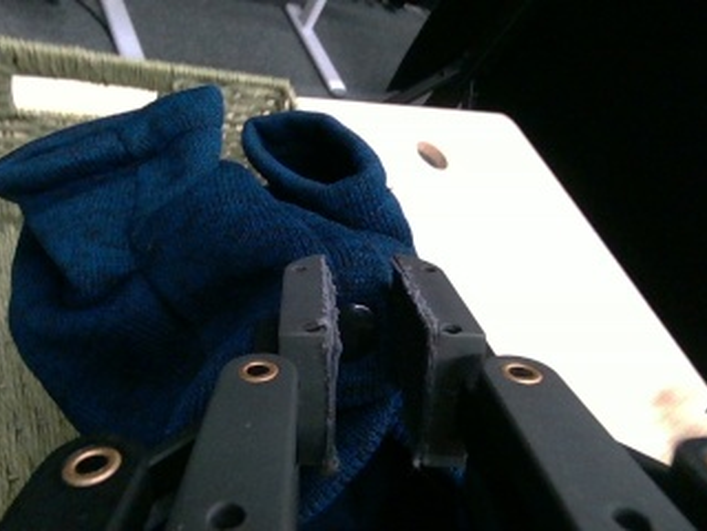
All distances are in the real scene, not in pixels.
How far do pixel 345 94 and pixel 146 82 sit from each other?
5.337ft

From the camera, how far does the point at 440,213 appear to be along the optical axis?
21.85 inches

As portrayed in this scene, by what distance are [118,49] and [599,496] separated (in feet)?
5.213

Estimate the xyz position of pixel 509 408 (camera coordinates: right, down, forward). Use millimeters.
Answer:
(21, 19, 65)

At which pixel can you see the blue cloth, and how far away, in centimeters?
(182, 255), 14.2 centimeters

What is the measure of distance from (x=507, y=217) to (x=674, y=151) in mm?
922

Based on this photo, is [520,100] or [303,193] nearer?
[303,193]

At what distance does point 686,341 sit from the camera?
1278mm

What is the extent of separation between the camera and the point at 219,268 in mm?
135

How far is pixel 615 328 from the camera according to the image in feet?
1.999

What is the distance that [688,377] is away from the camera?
634mm

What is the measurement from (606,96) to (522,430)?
158.7 centimetres

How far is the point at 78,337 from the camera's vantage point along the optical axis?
0.464ft

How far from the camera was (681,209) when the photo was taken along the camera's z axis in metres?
1.262

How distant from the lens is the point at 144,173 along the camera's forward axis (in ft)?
0.536

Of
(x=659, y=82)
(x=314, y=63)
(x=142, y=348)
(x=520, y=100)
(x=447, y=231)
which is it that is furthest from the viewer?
(x=314, y=63)

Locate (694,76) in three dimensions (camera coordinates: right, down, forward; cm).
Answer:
(82.6, -46.0, 122.2)
